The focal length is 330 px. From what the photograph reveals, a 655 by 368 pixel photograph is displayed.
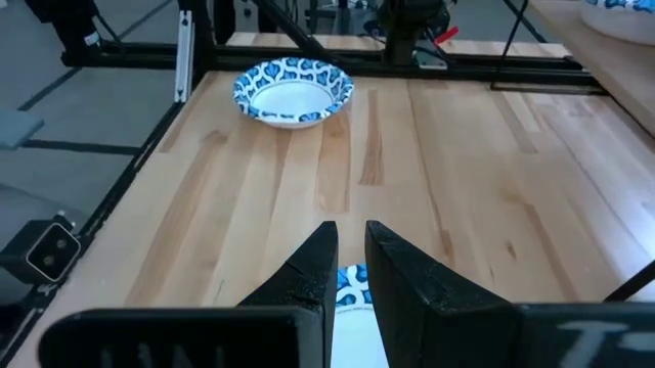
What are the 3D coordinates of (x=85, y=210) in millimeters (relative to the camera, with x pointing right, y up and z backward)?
(-289, -35, -396)

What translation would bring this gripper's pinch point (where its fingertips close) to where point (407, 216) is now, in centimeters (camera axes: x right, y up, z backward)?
(8.4, -2.1, -27.2)

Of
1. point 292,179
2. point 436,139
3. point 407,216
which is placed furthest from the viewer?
point 436,139

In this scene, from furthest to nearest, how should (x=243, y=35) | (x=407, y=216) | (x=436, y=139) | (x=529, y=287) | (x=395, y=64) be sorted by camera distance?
(x=243, y=35) > (x=395, y=64) > (x=436, y=139) > (x=407, y=216) > (x=529, y=287)

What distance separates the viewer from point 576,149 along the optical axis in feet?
1.53

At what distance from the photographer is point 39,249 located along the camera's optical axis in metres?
0.29

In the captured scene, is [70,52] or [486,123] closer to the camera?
[486,123]

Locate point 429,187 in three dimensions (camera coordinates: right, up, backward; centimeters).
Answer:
(12.9, -0.8, -41.3)

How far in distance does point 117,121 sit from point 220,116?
18.6cm

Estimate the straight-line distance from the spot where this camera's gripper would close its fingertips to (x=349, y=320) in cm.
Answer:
20.5

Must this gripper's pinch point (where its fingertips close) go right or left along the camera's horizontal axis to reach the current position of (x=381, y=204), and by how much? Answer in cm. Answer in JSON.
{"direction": "right", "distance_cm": 5.5}

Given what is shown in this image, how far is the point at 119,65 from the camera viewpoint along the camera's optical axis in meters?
0.68

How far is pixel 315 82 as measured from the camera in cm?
56.9

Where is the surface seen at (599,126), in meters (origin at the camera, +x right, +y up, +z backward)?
(0.424, 0.085, -0.509)

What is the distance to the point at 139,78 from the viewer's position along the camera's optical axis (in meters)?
0.67

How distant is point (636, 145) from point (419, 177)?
0.33m

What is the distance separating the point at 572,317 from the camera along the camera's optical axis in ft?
0.11

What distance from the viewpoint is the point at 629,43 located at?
0.37 m

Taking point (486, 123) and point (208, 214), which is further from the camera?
point (486, 123)

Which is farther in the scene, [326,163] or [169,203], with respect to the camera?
[326,163]

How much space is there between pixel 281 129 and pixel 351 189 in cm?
16.0

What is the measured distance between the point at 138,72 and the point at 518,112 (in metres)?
0.73

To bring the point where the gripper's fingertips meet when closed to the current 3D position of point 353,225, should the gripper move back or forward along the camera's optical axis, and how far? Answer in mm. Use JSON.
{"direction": "forward", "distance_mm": 262}

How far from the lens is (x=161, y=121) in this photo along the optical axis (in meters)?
0.52

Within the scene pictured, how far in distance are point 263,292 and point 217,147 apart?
1.432ft

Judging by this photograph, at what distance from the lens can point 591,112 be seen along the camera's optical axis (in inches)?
21.03

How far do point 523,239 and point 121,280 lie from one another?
1.369ft
